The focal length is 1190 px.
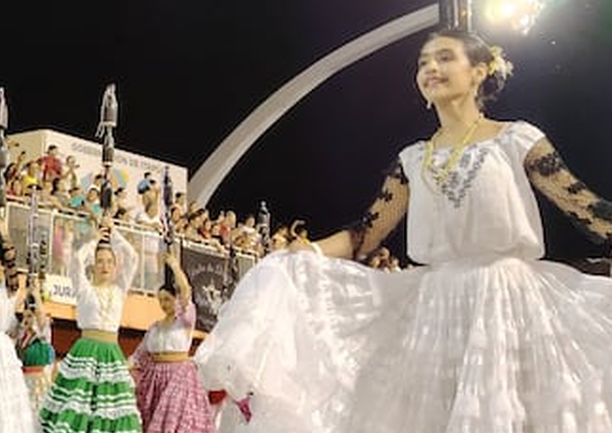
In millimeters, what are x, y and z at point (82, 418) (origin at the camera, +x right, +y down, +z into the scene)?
(-2153, 1955, 11458)

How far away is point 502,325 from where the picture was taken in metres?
4.29

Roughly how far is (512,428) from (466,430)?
15 cm

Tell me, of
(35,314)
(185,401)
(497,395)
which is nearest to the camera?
(497,395)

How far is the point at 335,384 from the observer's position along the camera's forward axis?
14.7 ft

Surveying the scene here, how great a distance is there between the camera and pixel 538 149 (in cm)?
447

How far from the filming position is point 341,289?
4.71 meters

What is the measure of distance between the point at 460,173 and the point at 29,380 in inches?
433

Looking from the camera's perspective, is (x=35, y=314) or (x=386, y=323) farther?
(x=35, y=314)

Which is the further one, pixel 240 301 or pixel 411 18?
pixel 411 18

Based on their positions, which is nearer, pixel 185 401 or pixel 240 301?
pixel 240 301

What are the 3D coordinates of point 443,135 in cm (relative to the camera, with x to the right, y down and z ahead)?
(53, -31, 468)

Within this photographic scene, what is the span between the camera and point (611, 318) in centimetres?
444

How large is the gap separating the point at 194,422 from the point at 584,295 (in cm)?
874

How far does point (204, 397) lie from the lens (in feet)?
42.8

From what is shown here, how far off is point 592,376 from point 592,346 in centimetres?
14

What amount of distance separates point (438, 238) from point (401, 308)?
335 mm

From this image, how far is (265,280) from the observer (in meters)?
4.57

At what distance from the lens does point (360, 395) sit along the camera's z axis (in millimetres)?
4438

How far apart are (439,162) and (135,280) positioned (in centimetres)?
1791

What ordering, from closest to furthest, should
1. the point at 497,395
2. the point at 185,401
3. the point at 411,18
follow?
the point at 497,395
the point at 185,401
the point at 411,18

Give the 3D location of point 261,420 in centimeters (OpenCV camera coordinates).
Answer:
(-17, 74, 440)

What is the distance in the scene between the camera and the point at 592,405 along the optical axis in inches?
164
